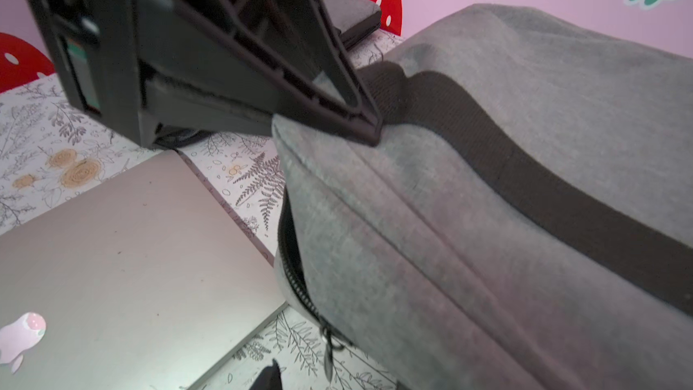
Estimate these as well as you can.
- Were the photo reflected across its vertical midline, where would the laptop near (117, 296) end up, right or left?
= right
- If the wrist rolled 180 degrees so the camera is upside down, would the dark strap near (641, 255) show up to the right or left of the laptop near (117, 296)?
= left
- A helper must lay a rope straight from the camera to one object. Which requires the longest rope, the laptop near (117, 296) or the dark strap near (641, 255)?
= the laptop
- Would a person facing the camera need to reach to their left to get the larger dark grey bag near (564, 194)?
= yes
